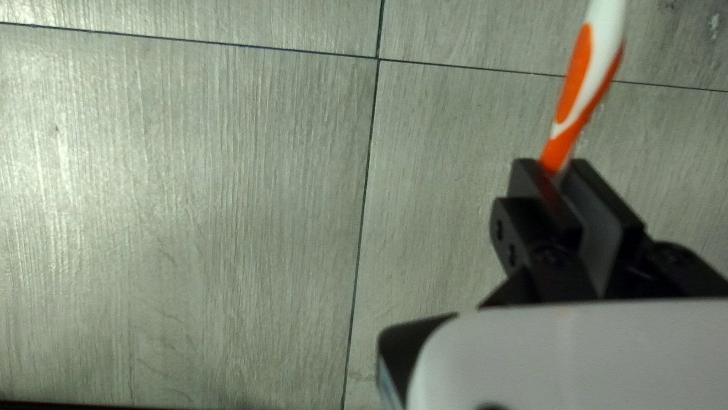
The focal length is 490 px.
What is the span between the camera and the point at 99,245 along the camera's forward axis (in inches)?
14.41

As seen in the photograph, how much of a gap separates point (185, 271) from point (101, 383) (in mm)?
134

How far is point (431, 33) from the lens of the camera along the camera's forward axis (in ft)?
1.034

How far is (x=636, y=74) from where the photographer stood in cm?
32.9

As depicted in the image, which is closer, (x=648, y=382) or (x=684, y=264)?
(x=648, y=382)

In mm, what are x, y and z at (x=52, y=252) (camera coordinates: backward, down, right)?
(-367, 35, -232)

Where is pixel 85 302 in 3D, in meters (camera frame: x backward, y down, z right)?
(-0.384, 0.075, -0.216)

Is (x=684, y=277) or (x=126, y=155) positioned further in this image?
(x=126, y=155)

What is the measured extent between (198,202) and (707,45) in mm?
359

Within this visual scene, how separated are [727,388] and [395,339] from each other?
5.7cm

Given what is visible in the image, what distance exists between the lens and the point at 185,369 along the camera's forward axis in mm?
411

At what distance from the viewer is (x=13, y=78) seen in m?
0.318

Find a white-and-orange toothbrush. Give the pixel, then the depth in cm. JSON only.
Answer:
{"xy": [598, 47], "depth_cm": 11.6}

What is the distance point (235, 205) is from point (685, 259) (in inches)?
11.53

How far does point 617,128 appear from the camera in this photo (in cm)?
34.3

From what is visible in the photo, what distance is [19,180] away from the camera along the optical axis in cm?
34.5

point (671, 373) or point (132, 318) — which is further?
point (132, 318)

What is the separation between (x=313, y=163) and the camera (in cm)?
34.7
